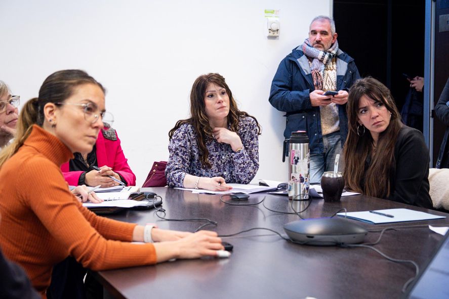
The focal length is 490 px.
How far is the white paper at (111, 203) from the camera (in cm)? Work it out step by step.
Endpoints: (82, 203), (148, 203)
Actual size ≈ 24.7 cm
Apparent size = 148 - 82 = 66 px
Distance from the camera = focal length · actual size / apparent size = 490 · 24.7 / 66 = 183.4 cm
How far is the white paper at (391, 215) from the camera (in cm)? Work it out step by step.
Endpoints: (337, 213), (445, 217)
Actual size ≈ 36.2 cm
Apparent size = √((445 - 337)² + (217 - 213)²) = 108 px
Distance from the camera = focal length · actual size / apparent size = 490 · 36.2 / 108 = 164.2 cm
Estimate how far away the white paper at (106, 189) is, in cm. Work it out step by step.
Endpoints: (88, 188), (125, 186)
Actual size ≈ 17.3 cm
Apparent size = √((125 - 88)² + (188 - 186)²) = 37 px
Distance from the camera = focal length · actual size / apparent size = 490 · 17.3 / 37 = 229.1 cm
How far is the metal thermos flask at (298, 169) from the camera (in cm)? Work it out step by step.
Endpoints: (299, 130), (298, 200)
Actual size ≈ 28.8 cm
Apparent size = √((299 - 298)² + (200 - 130)²) = 70 px
Distance from the camera = focal length · actual size / apparent size = 490 · 28.8 / 70 = 201.6 cm
